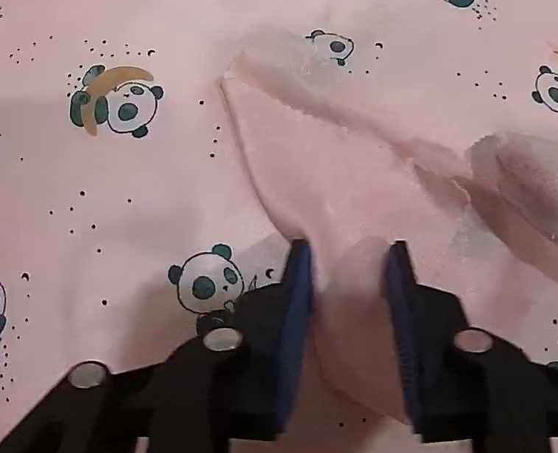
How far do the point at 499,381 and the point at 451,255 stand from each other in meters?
0.064

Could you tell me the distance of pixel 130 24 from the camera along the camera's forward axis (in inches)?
6.04

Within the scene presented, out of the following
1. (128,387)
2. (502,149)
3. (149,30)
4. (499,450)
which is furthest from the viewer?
(149,30)

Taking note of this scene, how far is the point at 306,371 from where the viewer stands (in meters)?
0.120

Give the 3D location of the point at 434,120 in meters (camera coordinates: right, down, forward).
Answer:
(0.051, -0.034, 0.141)

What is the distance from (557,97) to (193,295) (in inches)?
5.75

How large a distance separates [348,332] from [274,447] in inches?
1.50

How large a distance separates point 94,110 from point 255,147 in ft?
0.191

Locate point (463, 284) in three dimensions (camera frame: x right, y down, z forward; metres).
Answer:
(0.053, 0.019, 0.125)

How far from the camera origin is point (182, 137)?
0.457 ft

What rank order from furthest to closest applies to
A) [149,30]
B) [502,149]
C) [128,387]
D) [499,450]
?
[149,30]
[502,149]
[128,387]
[499,450]

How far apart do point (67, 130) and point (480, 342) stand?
0.446ft

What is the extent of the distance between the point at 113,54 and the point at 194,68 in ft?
0.108

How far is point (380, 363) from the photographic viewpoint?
0.115m

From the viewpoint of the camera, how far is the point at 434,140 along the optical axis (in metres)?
0.138

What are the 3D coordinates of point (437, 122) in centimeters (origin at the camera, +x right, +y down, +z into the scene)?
(5.2, -3.4, 14.1)

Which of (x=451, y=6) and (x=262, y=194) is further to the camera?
(x=451, y=6)

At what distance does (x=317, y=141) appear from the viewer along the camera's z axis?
5.40 inches

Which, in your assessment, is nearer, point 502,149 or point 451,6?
point 502,149

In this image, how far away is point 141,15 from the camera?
0.508 feet

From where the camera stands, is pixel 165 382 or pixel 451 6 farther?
pixel 451 6

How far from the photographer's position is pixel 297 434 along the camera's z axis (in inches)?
4.52

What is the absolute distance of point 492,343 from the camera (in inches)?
3.03
